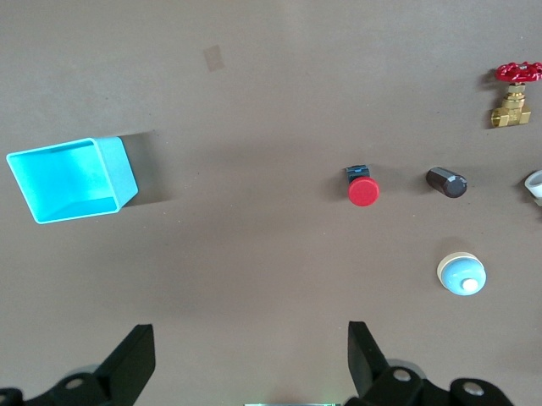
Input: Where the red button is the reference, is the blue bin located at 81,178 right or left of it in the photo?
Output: left
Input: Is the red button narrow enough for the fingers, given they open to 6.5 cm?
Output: yes
